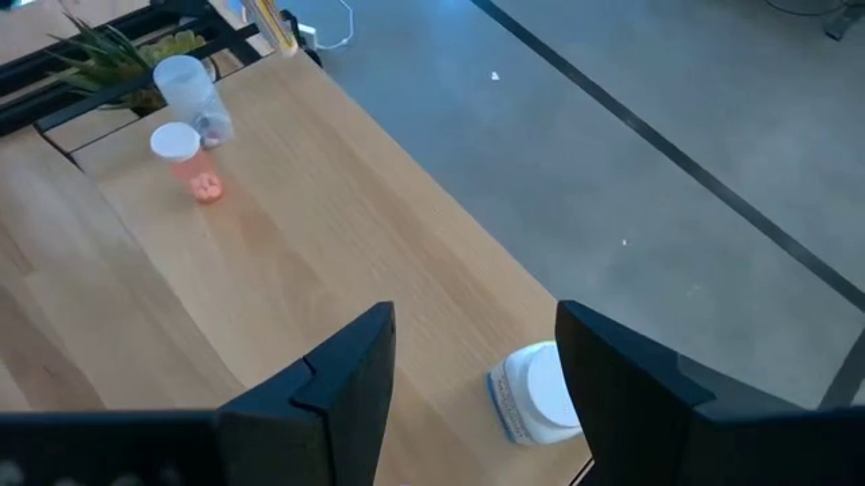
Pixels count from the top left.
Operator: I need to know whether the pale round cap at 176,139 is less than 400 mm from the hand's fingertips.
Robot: yes
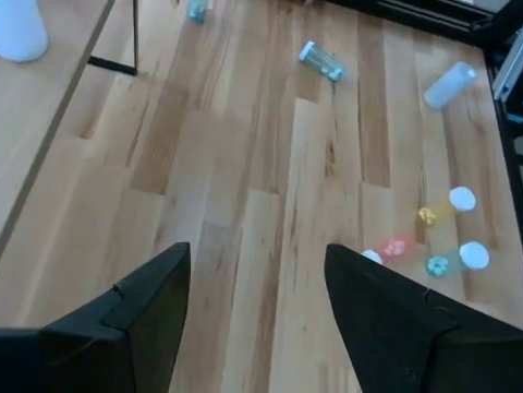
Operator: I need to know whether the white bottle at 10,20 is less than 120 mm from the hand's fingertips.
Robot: no
